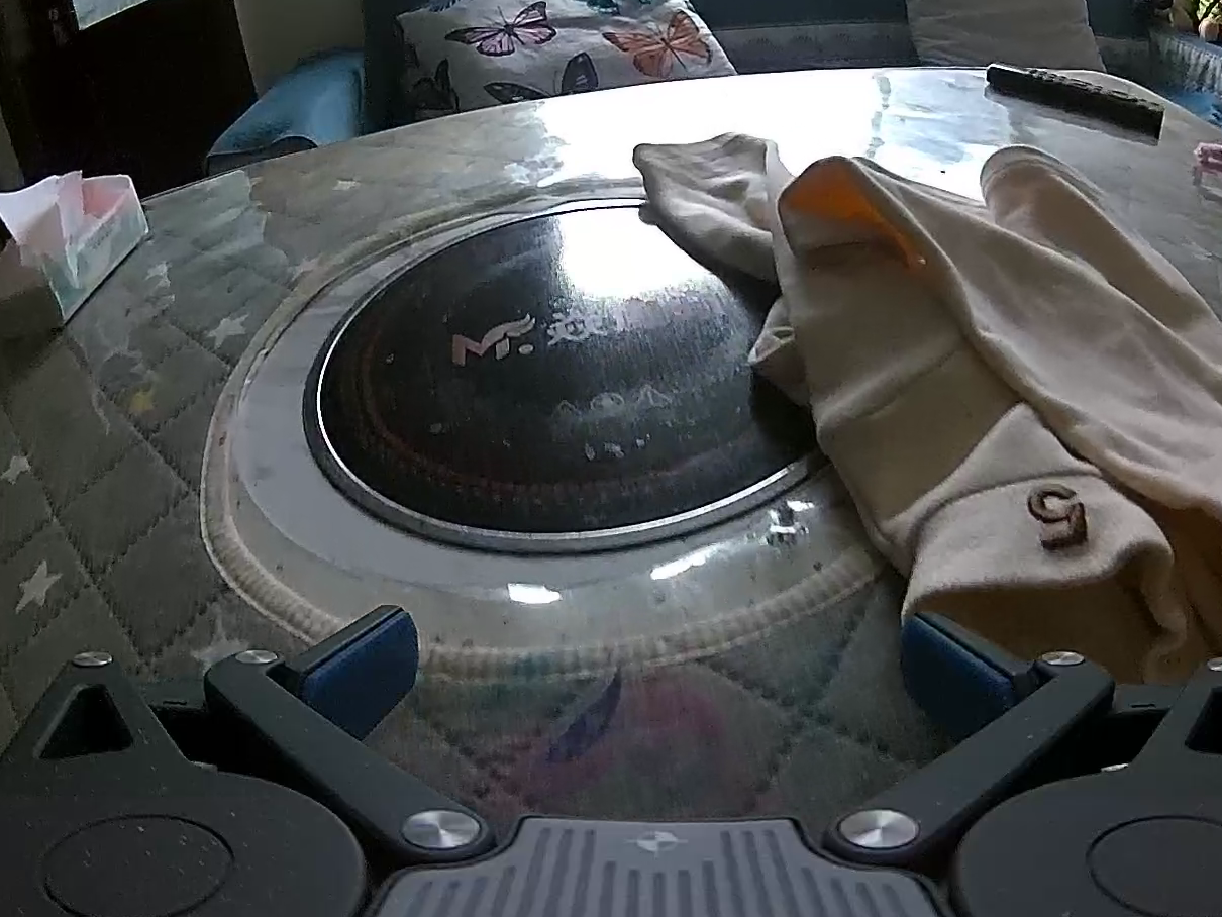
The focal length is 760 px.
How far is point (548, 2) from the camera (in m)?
1.417
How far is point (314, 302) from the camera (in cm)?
34.8
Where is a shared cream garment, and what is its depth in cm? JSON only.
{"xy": [972, 358], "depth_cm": 21.6}
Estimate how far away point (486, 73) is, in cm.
135.8
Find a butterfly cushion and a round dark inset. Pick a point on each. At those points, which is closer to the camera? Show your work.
Butterfly cushion: pixel (585, 16), depth ≈ 142.1 cm
Round dark inset: pixel (551, 385), depth ≈ 28.5 cm
Comparison: 28.5 < 142.1
Closer: round dark inset
